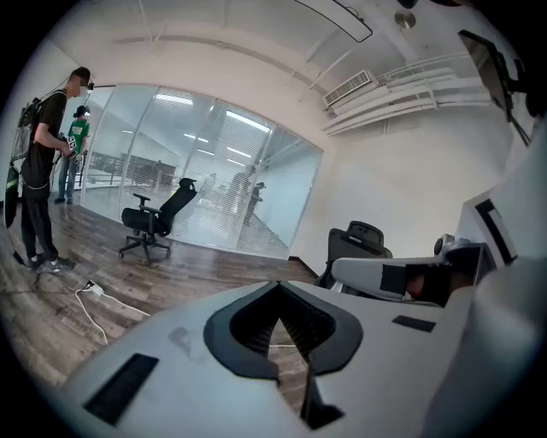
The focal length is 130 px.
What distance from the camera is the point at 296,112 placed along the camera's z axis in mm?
2020

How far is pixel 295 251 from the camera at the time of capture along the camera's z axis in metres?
2.641

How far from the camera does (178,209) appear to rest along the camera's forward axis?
1.413m

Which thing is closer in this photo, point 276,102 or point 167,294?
point 167,294

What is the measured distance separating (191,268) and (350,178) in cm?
280.1

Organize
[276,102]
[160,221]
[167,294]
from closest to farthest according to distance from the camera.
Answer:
1. [167,294]
2. [160,221]
3. [276,102]

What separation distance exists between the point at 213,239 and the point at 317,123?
2.982 meters

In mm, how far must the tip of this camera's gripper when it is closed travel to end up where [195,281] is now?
1523

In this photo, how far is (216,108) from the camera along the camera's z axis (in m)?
1.605

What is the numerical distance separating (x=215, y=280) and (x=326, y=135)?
318.1cm

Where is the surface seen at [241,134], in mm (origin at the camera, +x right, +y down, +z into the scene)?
(-555, -1366, 1851)

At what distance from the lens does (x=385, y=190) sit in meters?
1.500

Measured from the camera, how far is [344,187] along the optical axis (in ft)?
7.025

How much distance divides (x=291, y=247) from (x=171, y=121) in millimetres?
3130

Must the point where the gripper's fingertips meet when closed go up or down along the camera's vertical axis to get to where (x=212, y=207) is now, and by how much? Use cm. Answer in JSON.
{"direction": "up", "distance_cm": 23.1}

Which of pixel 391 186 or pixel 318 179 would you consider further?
pixel 318 179

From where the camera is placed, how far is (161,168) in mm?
1530

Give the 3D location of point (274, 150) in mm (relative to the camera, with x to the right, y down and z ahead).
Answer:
(-13, -1179, 2099)

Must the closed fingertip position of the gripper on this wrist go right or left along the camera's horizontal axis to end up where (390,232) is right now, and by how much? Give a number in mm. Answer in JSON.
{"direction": "right", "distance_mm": 1476}

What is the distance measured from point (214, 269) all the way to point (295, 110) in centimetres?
297.7

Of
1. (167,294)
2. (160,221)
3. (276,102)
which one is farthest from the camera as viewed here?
(276,102)

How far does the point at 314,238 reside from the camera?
2430mm

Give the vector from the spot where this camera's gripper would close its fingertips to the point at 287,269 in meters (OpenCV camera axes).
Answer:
(0.205, 0.841, 2.076)

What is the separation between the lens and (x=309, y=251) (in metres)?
2.445

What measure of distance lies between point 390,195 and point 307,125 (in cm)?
192.1

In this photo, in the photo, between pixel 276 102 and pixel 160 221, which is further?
pixel 276 102

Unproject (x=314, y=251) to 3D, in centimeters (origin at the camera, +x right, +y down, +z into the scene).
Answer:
(73.4, 62.2, 236.3)
